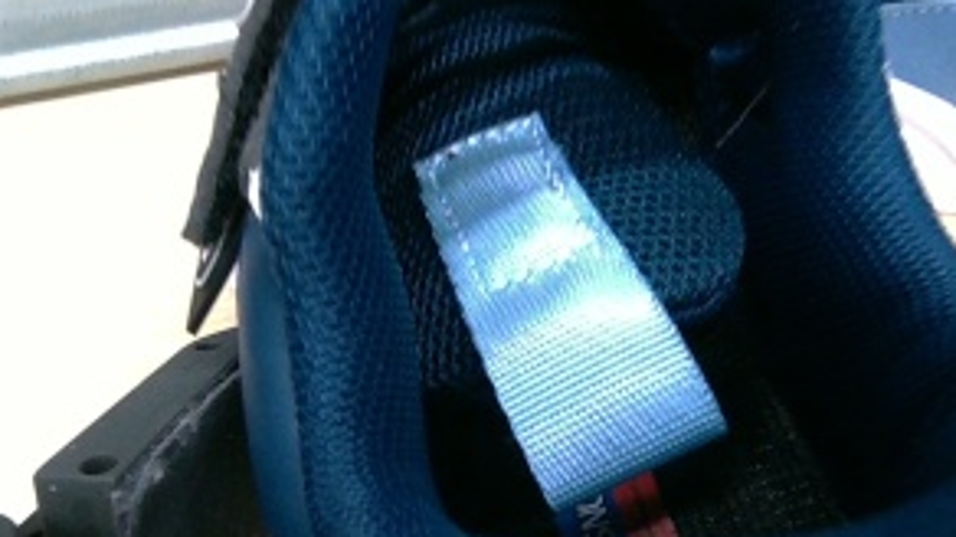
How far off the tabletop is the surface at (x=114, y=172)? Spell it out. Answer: Zero centimetres.
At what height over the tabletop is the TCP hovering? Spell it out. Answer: Three centimetres.
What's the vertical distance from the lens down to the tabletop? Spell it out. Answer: Thirteen centimetres.
